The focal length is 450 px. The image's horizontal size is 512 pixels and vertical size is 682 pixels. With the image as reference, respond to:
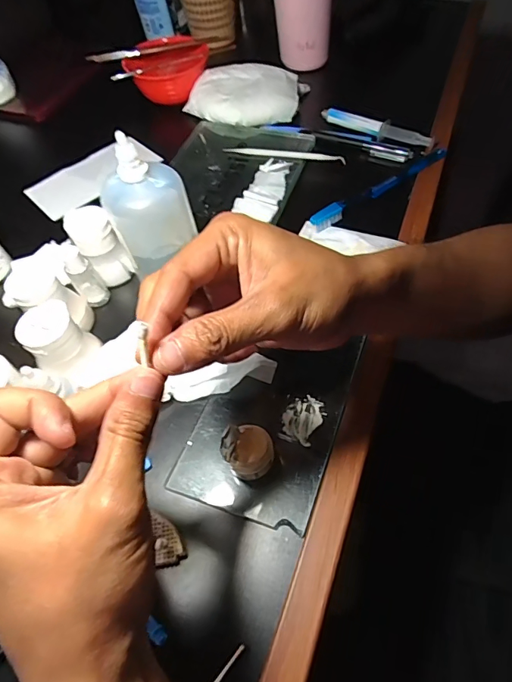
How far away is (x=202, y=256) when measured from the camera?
0.23 m

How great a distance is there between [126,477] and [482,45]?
1032 mm

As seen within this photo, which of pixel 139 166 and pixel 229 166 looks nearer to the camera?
pixel 139 166

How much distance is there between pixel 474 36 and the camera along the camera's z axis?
2.641 feet

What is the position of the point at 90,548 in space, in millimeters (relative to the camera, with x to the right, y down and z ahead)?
(-60, 76, 176)

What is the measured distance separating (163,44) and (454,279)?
520mm

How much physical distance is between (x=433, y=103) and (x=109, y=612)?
110.7cm

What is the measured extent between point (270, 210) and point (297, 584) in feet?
1.08

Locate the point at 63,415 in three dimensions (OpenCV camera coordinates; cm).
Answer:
(-8.1, 3.1, 20.2)

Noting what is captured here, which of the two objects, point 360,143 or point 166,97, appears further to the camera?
point 166,97

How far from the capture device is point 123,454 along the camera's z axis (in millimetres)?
195

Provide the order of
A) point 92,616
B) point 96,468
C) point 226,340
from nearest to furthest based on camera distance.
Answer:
point 92,616 < point 96,468 < point 226,340

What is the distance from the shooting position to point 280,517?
303 millimetres

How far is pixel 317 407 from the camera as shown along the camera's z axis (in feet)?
1.11

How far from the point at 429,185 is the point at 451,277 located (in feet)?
0.74

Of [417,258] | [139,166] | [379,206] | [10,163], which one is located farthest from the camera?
[10,163]

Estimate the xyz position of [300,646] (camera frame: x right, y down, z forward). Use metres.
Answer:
(0.026, 0.169, 0.258)

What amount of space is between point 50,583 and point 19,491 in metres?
0.04

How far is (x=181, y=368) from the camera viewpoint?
21.6 centimetres

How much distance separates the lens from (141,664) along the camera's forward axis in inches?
7.71

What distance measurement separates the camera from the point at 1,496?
18.6cm

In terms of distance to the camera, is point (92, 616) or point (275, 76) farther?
point (275, 76)

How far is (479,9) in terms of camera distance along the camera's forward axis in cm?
73.5
